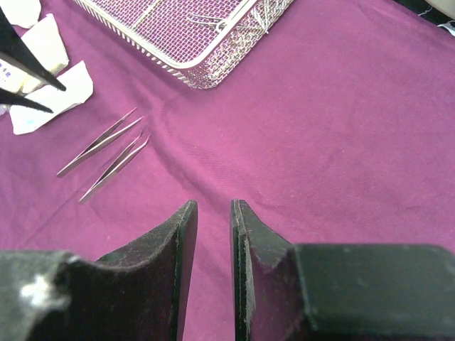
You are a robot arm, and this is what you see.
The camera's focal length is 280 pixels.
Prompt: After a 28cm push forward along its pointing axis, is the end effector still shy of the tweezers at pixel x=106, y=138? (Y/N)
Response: N.

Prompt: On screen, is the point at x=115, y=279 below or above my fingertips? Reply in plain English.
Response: In the camera image, the point at x=115, y=279 is below the fingertips.

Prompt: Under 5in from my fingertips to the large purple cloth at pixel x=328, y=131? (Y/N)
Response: N.

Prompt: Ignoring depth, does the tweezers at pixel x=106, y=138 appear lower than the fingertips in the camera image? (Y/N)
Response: N.

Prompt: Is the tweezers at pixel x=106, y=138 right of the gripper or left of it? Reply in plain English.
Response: The side of the gripper that the tweezers at pixel x=106, y=138 is on is the left.

